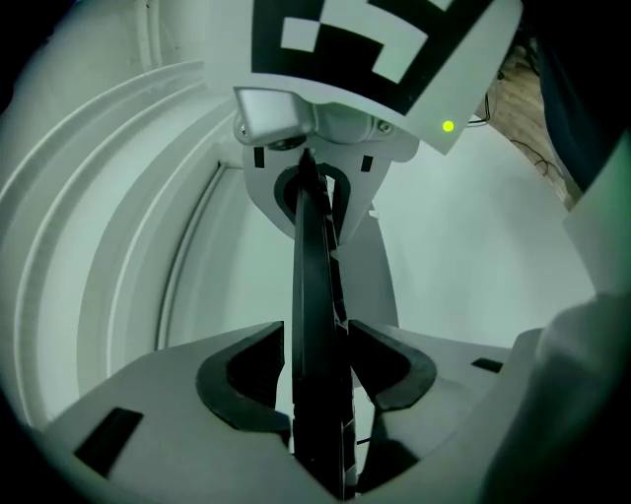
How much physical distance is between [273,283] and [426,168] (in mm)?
837

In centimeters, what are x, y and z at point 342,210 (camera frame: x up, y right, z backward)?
(3.4, 2.3, -11.8)

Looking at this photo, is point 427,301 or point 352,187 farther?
point 427,301

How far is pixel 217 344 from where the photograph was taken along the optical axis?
6.3 centimetres

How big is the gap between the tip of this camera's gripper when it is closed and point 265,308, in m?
0.636

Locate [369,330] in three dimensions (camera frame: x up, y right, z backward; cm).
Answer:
(-4.9, 3.4, -8.3)

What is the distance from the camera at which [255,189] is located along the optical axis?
0.331 ft

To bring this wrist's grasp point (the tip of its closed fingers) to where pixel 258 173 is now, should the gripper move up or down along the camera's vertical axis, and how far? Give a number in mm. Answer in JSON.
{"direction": "up", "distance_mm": 106}

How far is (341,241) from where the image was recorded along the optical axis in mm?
149

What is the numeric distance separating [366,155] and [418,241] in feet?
1.824

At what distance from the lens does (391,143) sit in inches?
2.76

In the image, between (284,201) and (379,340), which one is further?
(284,201)

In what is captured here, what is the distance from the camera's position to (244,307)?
0.634 metres

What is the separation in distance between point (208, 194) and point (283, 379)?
1.124m

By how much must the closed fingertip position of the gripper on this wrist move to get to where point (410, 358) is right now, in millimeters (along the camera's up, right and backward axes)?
(4, 35, 58)

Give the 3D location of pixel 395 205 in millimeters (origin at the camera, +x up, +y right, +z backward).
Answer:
(214, 375, -626)

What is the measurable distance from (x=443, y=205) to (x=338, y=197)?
51.8 centimetres

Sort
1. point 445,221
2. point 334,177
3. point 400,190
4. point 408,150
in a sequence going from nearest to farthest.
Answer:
point 408,150 < point 334,177 < point 445,221 < point 400,190

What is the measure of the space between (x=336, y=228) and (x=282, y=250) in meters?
0.681

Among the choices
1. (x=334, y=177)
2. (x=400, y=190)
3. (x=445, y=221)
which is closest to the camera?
(x=334, y=177)

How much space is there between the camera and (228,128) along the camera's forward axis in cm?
85.6

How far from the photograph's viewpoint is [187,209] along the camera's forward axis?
71.1cm

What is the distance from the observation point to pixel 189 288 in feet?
1.951

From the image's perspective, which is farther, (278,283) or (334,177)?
(278,283)

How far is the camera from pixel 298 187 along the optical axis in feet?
0.355

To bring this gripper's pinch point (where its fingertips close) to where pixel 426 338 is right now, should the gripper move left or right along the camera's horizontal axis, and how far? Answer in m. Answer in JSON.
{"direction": "right", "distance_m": 0.054}

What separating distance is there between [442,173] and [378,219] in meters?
0.369
